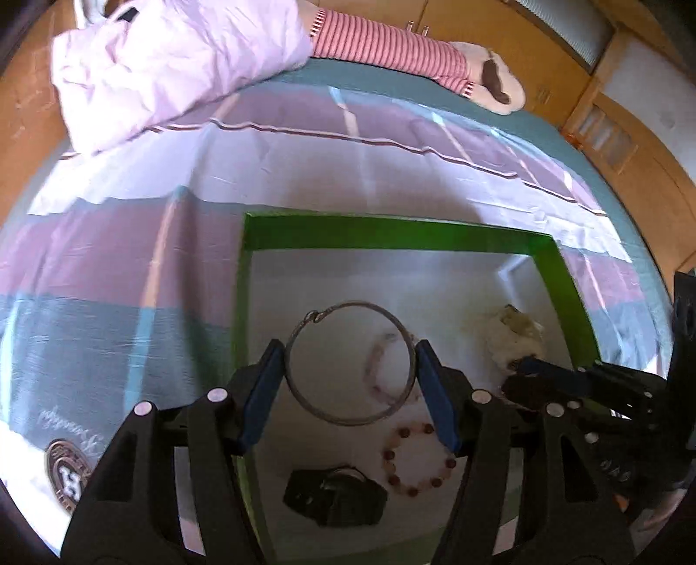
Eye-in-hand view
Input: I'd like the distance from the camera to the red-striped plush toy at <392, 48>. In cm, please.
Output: around 56.7 cm
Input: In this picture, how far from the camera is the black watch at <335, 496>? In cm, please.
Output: around 8.5 cm
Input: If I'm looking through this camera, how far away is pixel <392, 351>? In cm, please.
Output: around 19.3 cm
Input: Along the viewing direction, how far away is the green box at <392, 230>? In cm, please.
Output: around 17.4 cm
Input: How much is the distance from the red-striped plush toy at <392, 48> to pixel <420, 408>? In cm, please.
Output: around 86.7 cm
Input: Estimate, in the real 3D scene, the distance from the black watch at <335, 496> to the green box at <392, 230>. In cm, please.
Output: around 15.6 cm
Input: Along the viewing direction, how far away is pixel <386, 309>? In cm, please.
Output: around 21.0 cm
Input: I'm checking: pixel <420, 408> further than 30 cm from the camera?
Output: no
